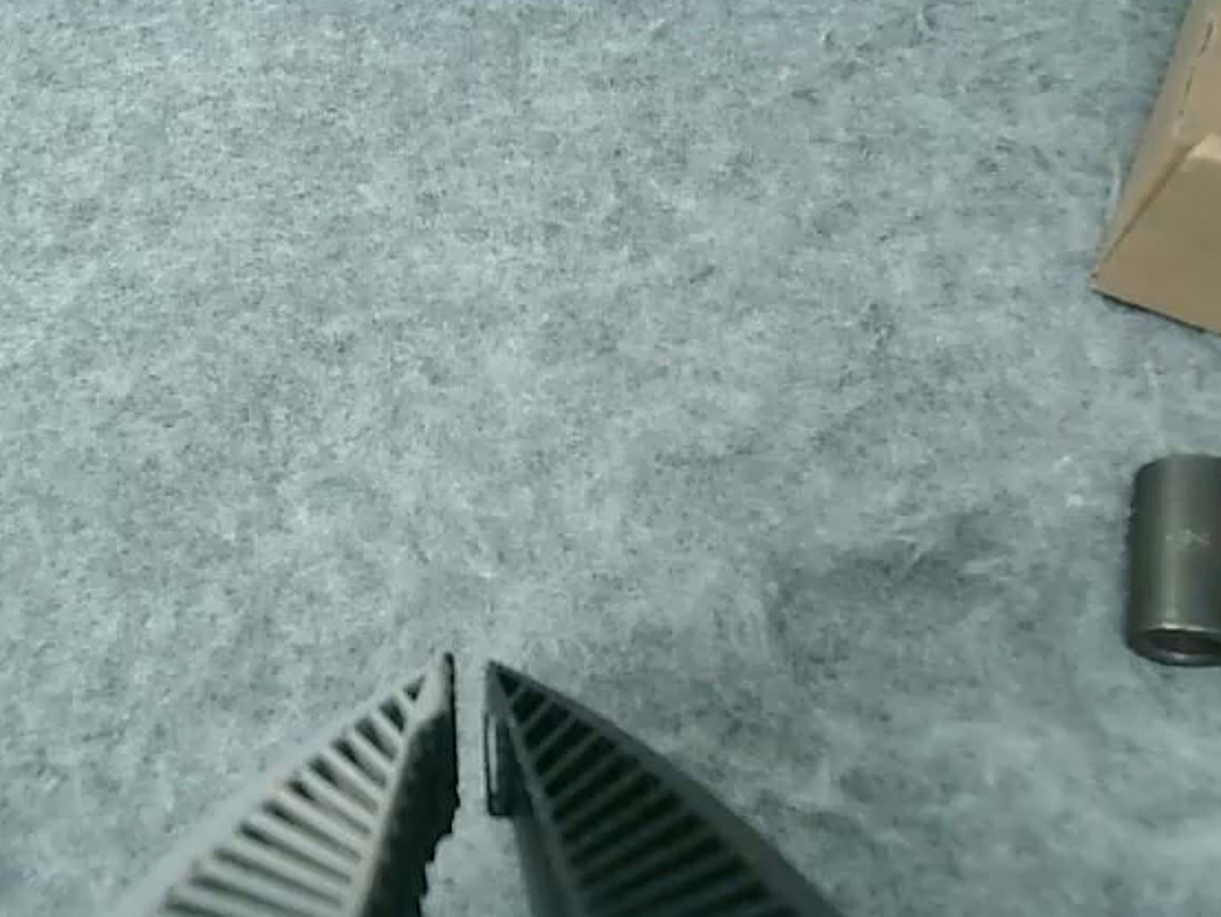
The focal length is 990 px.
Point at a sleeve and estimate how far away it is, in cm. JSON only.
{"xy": [1189, 561], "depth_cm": 16.5}
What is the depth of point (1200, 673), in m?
0.171
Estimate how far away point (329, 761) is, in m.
0.104
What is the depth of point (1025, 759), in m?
0.167
